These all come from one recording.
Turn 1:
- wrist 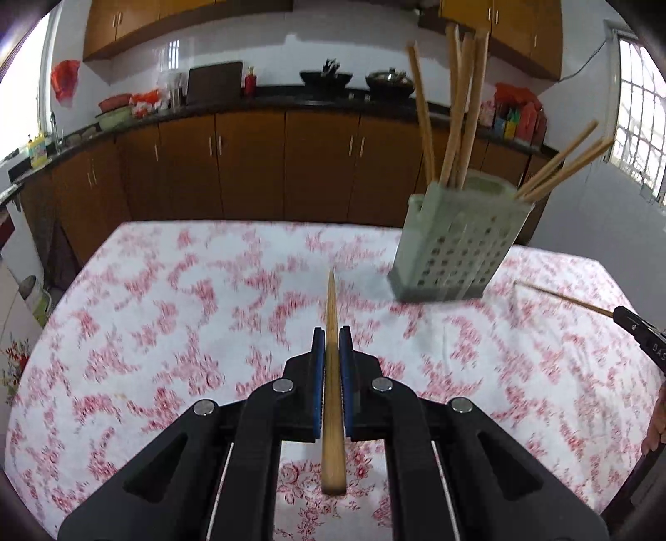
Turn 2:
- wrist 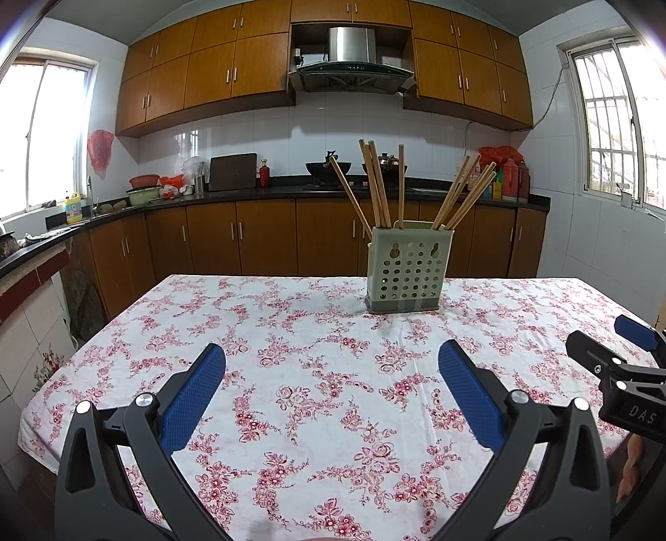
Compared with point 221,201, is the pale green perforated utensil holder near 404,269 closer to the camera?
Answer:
yes
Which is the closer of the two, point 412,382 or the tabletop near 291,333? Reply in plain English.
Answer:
I'd say point 412,382.
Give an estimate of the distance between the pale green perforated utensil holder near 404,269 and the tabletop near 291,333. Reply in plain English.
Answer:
Just about 19.1 cm.
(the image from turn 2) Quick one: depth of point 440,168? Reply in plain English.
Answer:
It's about 188.2 cm away.
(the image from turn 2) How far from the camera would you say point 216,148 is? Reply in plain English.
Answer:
It's roughly 182.0 cm from the lens.
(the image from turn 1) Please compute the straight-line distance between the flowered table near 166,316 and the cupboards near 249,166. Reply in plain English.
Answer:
My estimate is 121.1 cm.
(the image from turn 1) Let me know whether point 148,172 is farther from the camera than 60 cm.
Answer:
yes
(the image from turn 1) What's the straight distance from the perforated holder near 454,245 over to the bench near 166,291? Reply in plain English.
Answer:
Just about 31.3 cm.
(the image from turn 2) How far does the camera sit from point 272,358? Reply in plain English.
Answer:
29.7 cm.
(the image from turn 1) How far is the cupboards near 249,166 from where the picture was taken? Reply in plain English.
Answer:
It's roughly 124.0 cm from the lens.
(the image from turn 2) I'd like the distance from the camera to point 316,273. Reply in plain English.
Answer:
That's 160.2 cm.
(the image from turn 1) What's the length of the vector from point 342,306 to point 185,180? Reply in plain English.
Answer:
That's roughly 141.7 cm.
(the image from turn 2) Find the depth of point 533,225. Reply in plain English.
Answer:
It's about 147.3 cm away.
